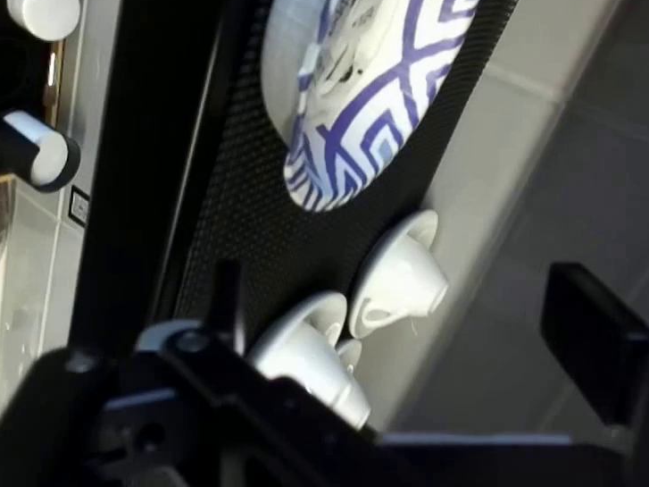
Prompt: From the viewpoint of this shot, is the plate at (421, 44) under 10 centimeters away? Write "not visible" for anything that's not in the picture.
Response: no

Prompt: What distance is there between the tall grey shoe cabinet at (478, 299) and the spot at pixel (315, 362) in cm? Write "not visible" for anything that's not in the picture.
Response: not visible

